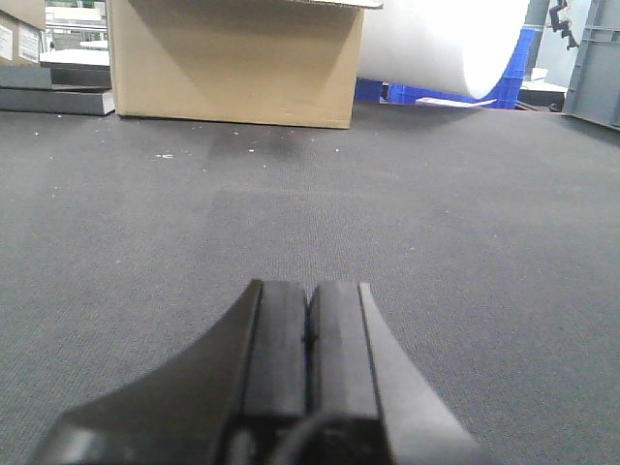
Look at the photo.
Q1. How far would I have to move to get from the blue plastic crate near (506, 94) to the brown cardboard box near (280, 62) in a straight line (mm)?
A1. 947

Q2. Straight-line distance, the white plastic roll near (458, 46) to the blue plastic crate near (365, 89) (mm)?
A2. 354

